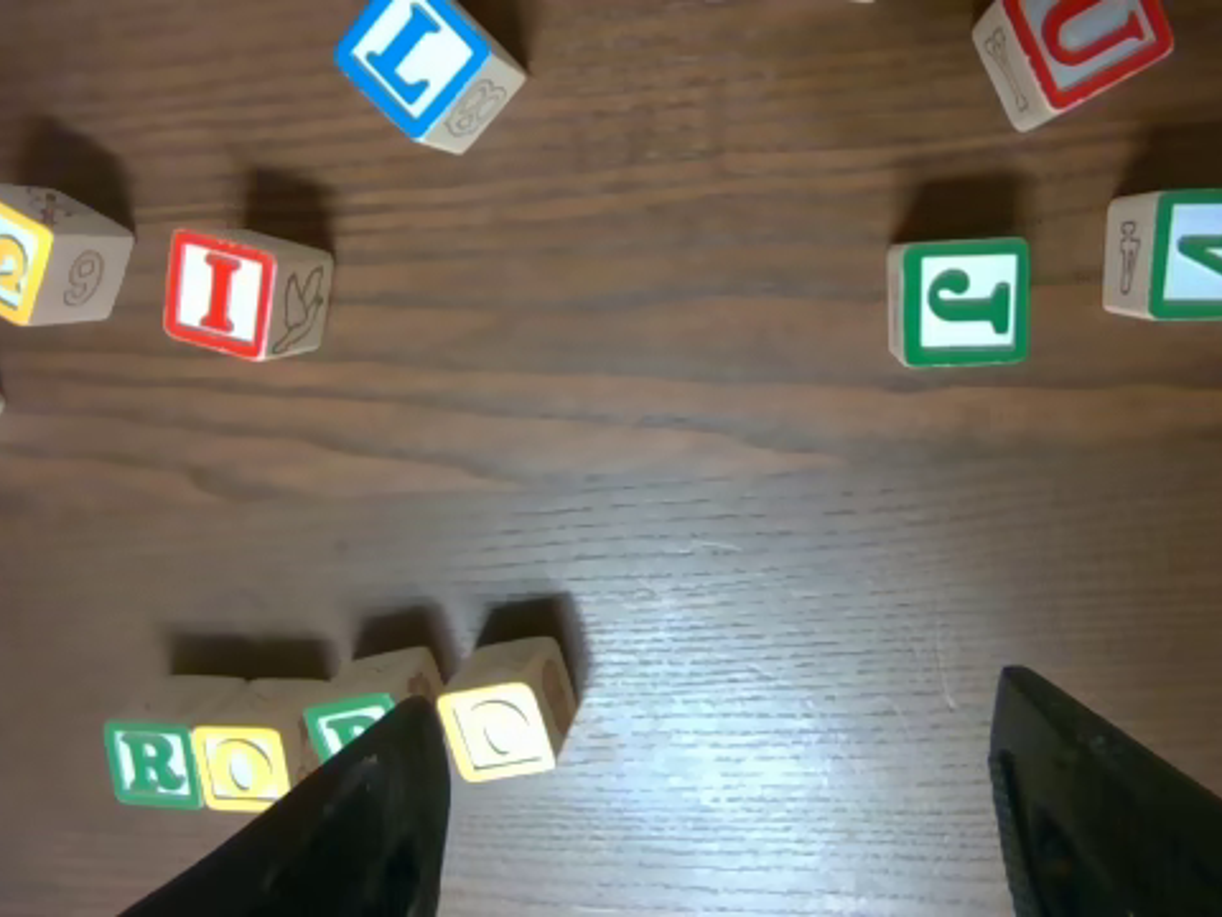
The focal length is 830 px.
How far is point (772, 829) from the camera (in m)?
0.276
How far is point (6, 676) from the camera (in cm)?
29.3
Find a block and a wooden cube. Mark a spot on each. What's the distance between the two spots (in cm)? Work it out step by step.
Block: pixel (34, 253), depth ≈ 22.2 cm
Wooden cube: pixel (510, 691), depth ≈ 23.9 cm
Gap across the image ≈ 17.6 cm
Depth gap = 23.9 - 22.2 = 1.7 cm
Distance = √(gap across the image² + depth gap²) = √(17.6² + 1.7²) = 17.7 cm
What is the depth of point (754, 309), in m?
0.237
